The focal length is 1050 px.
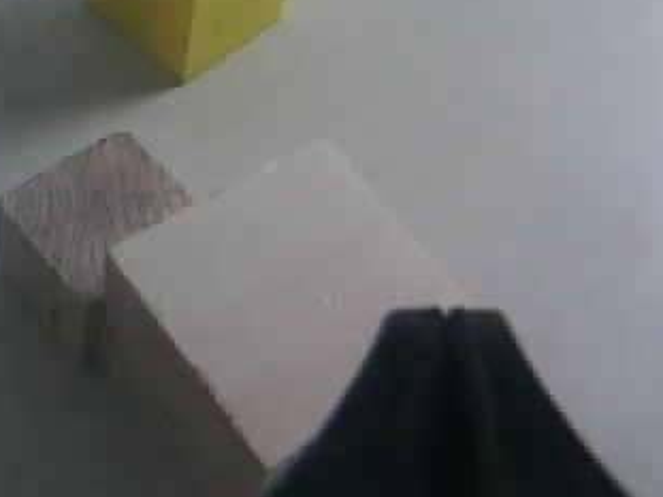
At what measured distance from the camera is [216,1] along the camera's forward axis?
40.8 centimetres

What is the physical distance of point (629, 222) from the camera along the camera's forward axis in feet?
1.469

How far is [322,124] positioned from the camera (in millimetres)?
445

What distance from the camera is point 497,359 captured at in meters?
0.103

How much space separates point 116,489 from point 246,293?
0.088 metres

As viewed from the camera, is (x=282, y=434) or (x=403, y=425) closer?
(x=403, y=425)

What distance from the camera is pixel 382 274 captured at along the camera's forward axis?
32.6 cm

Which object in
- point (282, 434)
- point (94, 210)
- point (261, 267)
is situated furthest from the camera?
point (94, 210)

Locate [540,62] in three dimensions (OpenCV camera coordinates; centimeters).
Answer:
(9.9, -8.7, 48.5)

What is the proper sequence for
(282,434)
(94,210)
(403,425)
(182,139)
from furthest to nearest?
1. (182,139)
2. (94,210)
3. (282,434)
4. (403,425)

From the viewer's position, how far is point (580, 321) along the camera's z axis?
41.9 centimetres

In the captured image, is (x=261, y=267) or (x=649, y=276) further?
(x=649, y=276)

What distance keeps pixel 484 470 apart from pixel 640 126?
16.50 inches

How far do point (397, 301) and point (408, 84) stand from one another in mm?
168

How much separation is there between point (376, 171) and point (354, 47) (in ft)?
0.221

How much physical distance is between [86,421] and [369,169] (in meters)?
0.147

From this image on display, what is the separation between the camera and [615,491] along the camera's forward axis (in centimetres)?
8.2

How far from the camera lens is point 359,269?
1.068 ft

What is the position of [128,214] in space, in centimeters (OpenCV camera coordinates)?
(-6.5, -1.2, 34.9)

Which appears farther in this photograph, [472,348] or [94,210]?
[94,210]

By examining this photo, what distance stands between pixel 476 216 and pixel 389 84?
0.074 metres

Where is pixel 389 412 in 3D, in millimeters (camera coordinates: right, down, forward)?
(5, 14, 94)

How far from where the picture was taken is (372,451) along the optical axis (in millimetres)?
88
